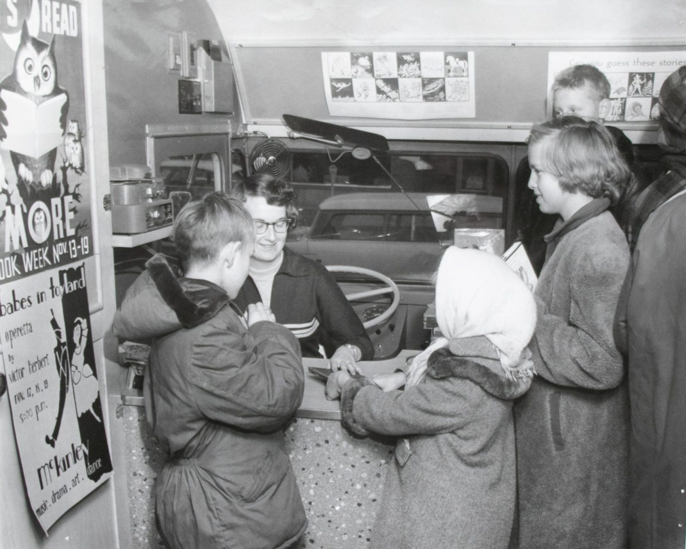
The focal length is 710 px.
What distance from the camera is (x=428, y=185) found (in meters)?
3.87

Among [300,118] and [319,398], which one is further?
[300,118]

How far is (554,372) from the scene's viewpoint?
2.10m

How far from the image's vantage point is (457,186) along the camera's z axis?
152 inches

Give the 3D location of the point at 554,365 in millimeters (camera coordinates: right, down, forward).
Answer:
(623, 267, 2090)

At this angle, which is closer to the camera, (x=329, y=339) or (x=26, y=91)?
(x=26, y=91)

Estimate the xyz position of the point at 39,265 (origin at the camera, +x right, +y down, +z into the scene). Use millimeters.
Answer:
(-830, -24, 1946)

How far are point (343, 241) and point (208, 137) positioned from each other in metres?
0.98

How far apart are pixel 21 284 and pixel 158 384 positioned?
0.45m

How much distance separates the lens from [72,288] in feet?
6.99

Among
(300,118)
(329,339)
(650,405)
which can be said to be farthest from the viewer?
(300,118)

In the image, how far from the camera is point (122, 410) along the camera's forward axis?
8.09 feet

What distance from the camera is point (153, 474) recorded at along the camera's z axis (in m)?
2.53

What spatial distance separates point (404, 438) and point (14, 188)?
49.4 inches

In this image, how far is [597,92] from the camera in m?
2.86

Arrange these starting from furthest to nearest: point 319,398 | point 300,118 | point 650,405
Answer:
point 300,118, point 319,398, point 650,405

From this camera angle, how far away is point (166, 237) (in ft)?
9.38

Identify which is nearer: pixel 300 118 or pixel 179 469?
pixel 179 469

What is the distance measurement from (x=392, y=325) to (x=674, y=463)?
2077mm

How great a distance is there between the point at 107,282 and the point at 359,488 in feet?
3.51

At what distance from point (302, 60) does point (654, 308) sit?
89.6 inches

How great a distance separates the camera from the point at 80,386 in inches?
86.8

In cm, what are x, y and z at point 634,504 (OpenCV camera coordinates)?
(80, 63, 194)
